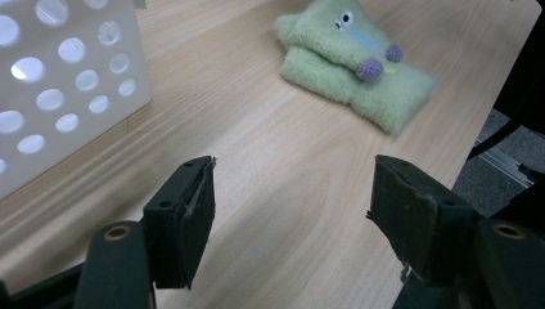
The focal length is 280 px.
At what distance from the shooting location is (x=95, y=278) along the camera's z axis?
0.172ft

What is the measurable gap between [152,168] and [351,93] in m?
0.13

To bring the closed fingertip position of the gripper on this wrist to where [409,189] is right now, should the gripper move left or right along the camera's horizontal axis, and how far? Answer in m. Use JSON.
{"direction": "right", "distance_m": 0.028}

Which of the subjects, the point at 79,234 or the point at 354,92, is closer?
the point at 79,234

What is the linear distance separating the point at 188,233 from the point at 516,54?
32.6cm

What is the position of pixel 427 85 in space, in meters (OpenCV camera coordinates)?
(0.105, -0.047, 0.188)

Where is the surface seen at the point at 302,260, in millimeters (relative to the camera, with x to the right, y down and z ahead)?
(14, 49, 129)

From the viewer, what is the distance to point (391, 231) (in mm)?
86

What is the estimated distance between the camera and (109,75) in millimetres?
120

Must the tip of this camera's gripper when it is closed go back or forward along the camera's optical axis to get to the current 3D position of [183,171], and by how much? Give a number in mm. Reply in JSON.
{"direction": "back", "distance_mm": 28}

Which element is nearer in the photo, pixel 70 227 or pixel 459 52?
pixel 70 227

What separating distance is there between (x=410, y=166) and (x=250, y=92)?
0.372 feet

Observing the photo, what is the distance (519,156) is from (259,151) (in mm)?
1298

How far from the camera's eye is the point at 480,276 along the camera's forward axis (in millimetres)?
60

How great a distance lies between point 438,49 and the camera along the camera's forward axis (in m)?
0.24

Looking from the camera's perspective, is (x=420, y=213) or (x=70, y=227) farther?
(x=70, y=227)

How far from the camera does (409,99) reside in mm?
173

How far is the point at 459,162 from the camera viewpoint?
0.18 meters

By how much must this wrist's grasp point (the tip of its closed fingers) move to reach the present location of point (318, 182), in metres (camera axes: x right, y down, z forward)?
(0.015, 0.007, 0.038)

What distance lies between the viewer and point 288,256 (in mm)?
129

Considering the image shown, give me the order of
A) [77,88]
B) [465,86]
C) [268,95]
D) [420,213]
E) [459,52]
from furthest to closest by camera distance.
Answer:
1. [459,52]
2. [465,86]
3. [268,95]
4. [77,88]
5. [420,213]

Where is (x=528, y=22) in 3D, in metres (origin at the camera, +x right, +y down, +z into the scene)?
(0.269, -0.138, 0.291)

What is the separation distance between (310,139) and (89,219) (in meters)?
0.12

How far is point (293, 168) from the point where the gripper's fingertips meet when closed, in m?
0.04

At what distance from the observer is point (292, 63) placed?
0.18m

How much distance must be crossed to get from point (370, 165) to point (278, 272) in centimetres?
8.2

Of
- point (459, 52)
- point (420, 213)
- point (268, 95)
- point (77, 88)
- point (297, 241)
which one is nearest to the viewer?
point (420, 213)
